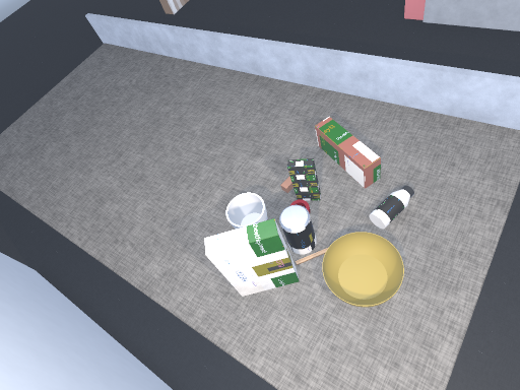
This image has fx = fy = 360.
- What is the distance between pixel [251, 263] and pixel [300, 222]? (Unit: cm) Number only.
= 13.7
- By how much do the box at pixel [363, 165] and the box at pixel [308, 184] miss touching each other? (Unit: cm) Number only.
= 9.2
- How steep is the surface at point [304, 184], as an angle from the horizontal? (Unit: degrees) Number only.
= 90
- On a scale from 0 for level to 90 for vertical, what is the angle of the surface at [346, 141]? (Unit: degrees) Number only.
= 0
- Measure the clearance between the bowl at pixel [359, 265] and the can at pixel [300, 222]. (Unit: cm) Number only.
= 4.4
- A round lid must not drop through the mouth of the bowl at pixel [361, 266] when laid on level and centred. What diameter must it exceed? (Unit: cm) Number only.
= 15.9
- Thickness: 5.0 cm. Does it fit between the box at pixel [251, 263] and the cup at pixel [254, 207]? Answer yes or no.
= Yes
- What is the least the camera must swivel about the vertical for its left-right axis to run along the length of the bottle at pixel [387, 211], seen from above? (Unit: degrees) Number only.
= 40
